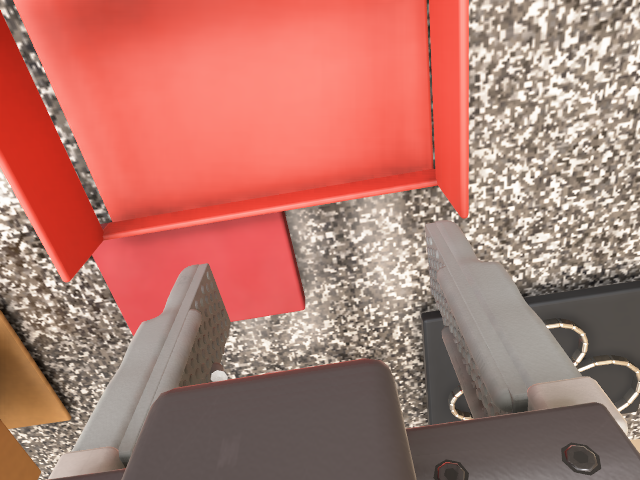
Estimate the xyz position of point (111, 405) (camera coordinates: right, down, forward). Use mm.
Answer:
(-48, 38, 100)

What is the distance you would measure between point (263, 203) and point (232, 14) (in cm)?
7.3

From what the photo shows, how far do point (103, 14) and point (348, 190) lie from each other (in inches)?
4.48

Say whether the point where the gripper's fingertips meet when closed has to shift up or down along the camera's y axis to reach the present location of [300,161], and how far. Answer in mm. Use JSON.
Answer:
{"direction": "up", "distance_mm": 47}

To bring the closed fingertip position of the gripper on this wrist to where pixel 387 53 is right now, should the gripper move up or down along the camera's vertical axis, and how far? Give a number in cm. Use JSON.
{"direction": "up", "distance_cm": 8.6}

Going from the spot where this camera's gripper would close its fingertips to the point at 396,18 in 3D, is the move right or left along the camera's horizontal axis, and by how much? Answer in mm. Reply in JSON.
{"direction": "right", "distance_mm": 28}

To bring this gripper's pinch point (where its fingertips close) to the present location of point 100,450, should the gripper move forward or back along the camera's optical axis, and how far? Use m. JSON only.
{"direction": "back", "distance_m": 0.070}

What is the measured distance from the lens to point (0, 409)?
264mm

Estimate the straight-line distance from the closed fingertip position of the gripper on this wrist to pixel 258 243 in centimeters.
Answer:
6.0

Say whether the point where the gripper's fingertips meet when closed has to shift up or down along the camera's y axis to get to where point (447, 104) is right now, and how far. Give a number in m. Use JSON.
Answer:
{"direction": "up", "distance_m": 0.059}

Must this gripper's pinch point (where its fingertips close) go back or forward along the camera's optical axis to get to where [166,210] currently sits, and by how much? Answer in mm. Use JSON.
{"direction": "forward", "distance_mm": 43}

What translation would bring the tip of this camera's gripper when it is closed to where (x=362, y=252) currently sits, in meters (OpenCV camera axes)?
(0.021, -0.007, 0.068)

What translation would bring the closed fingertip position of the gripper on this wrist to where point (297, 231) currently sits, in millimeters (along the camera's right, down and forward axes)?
(-12, -17, 61)

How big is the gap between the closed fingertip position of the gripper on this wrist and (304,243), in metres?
0.066

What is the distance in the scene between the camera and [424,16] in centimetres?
16.5

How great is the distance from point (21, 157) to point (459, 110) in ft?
0.474

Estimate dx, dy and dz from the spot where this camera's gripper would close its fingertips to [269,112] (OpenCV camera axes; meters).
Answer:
(-0.022, -0.066, 0.023)

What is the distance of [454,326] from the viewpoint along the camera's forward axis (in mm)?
128

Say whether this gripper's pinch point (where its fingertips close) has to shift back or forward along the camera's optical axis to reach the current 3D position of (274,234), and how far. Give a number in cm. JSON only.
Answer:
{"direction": "forward", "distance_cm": 4.9}

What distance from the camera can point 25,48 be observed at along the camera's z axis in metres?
0.175
